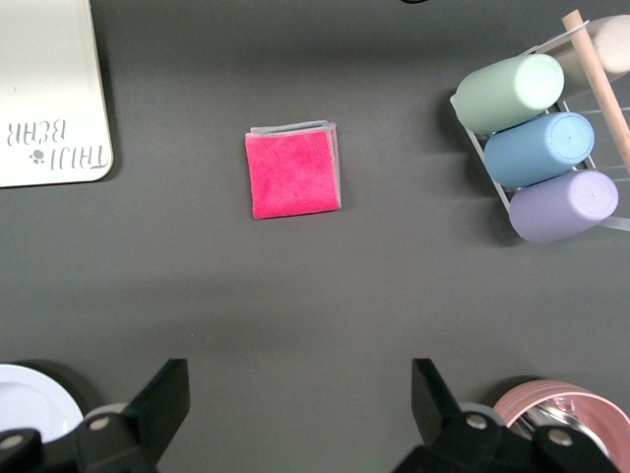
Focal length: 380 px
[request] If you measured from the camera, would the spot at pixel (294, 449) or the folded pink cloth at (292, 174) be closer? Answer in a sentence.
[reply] Of the folded pink cloth at (292, 174) and the spot at pixel (294, 449), the one nearer the lens is the folded pink cloth at (292, 174).
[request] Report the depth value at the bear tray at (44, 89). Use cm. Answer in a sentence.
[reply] Measured from the camera, the bear tray at (44, 89) is 50.5 cm away.
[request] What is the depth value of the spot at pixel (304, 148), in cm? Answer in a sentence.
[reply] Seen from the camera, the spot at pixel (304, 148) lies at a depth of 50.6 cm.
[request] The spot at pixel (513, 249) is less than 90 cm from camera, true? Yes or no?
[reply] yes
